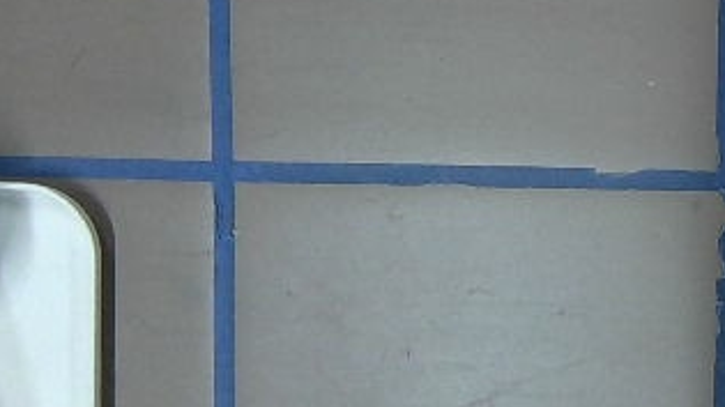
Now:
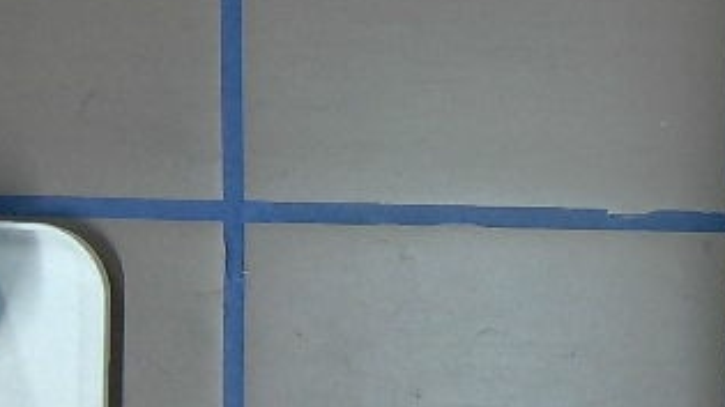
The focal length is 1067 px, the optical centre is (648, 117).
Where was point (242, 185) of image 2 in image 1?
[231, 145]
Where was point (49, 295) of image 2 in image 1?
[40, 255]
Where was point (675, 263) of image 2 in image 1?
[663, 221]
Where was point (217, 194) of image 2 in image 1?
[206, 154]
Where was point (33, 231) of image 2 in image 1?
[24, 191]
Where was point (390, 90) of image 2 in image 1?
[378, 51]
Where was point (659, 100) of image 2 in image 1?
[646, 59]
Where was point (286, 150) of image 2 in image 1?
[275, 111]
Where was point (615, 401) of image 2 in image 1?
[604, 359]
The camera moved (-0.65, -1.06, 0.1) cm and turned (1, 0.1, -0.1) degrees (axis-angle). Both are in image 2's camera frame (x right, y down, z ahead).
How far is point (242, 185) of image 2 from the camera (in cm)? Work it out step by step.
In image 1: (231, 145)
Lens distortion: small
Without the rotation = (231, 145) rotated by (-1, -0.1, 0.1) degrees = (229, 163)
Disparity in y = 163 − 185 = -22 px
Pixels from centre = 163 − 117 = 46 px
Depth = (focal length × move down − pixels from centre × move ahead) / disparity = (1067 × (-1.06) − 46 × 0.1) / (-22) = (-1131.02 − 4.6) / (-22) = -1135.62 / (-22) = 51.6 cm
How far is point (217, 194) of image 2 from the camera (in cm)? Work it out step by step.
In image 1: (206, 154)
Lens distortion: small
Without the rotation = (206, 154) rotated by (-1, -0.1, 0.1) degrees = (203, 172)
Disparity in y = 172 − 194 = -22 px
Pixels from centre = 172 − 117 = 55 px
Depth = (focal length × move down − pixels from centre × move ahead) / disparity = (1067 × (-1.06) − 55 × 0.1) / (-22) = (-1131.02 − 5.5) / (-22) = -1136.52 / (-22) = 51.7 cm
